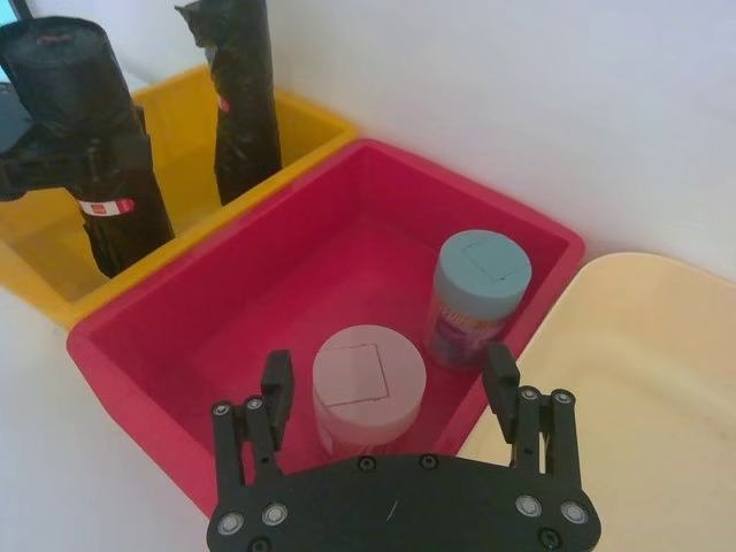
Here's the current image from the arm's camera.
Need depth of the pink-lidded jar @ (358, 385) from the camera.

18.8 centimeters

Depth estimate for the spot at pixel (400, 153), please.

32.4 centimeters

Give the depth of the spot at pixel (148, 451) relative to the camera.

18.2 centimeters

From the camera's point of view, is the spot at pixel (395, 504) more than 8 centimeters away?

yes

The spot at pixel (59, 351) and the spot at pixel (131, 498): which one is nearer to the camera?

the spot at pixel (131, 498)

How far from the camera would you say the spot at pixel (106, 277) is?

31.8 centimeters

